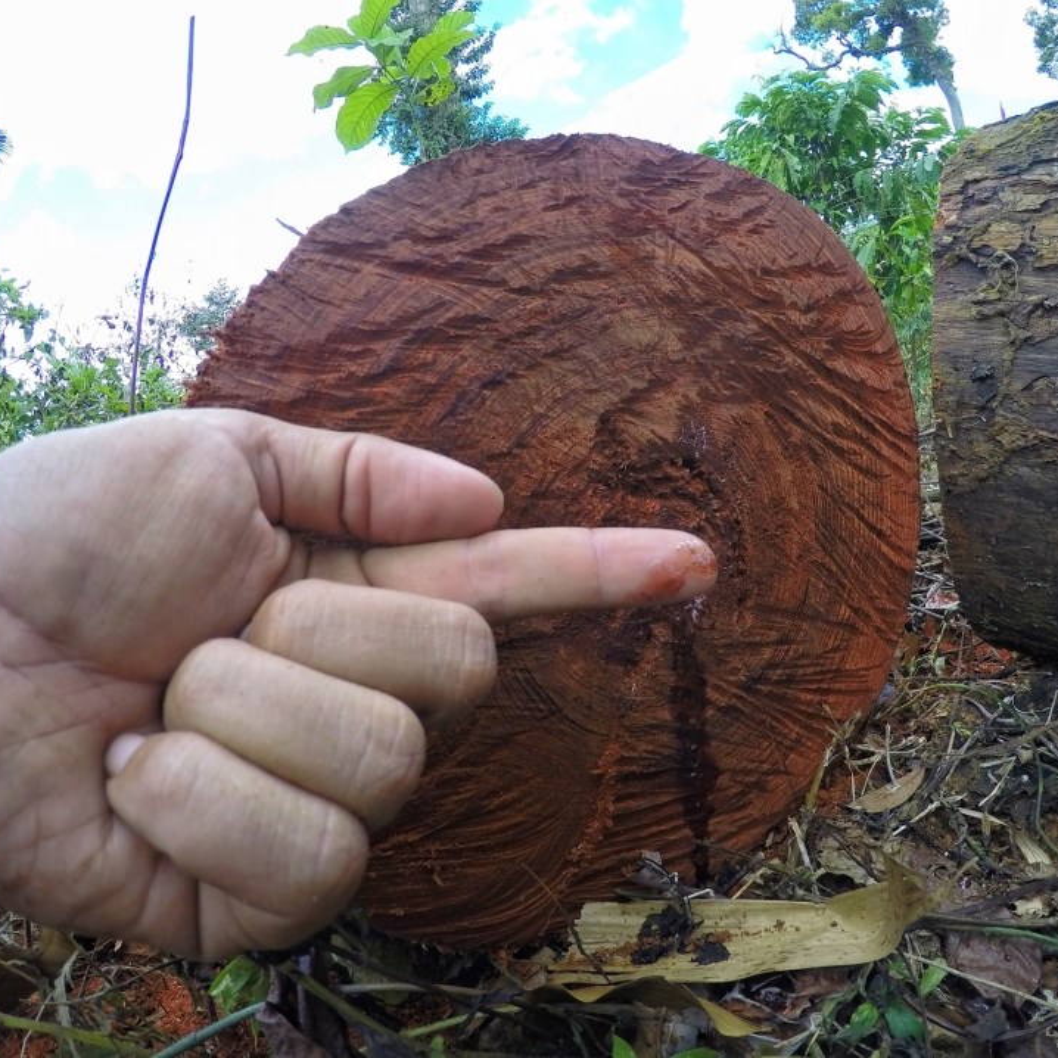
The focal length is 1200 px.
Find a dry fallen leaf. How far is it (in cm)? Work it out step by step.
Position in the image: (740, 934)
Edge pixels: (548, 970), (934, 902)
Size in pixels = √((934 − 548)² + (970 − 902)²) = 392 px
True size ≈ 23.2 cm
Depth = focal length × true size ÷ size in pixels = 1200 × 23.2 ÷ 392 = 71.0 cm
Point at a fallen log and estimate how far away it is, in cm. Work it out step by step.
Position in the image: (615, 426)
Edge pixels: (556, 143), (685, 880)
Size in pixels = √((685 − 556)² + (880 − 143)²) = 748 px
True size ≈ 45.6 cm
Depth = focal length × true size ÷ size in pixels = 1200 × 45.6 ÷ 748 = 73.2 cm
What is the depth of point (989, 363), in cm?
80.8
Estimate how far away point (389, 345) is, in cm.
66.6
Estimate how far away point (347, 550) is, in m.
0.62
